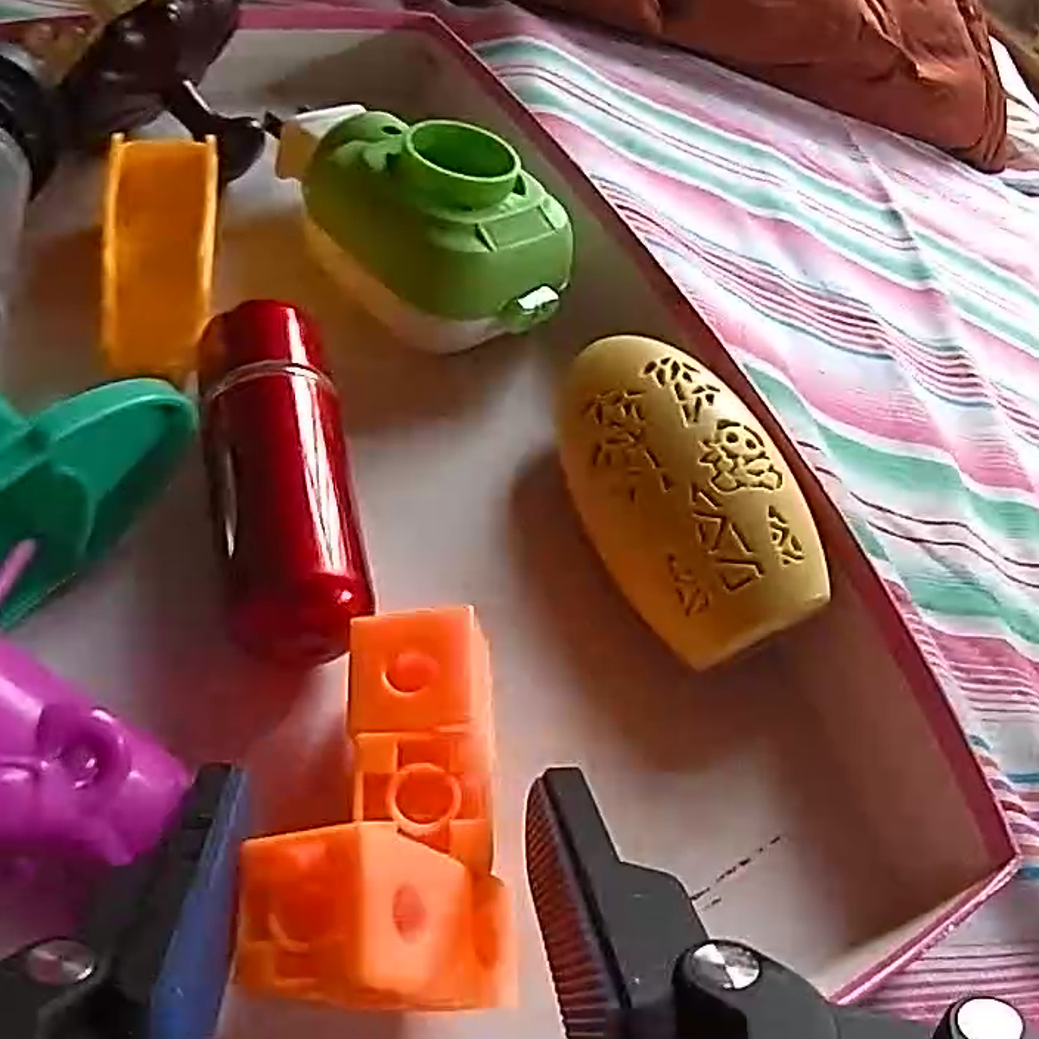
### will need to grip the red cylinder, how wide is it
approx. 24 mm

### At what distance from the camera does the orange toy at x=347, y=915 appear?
approx. 93 mm

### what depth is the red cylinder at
approx. 159 mm

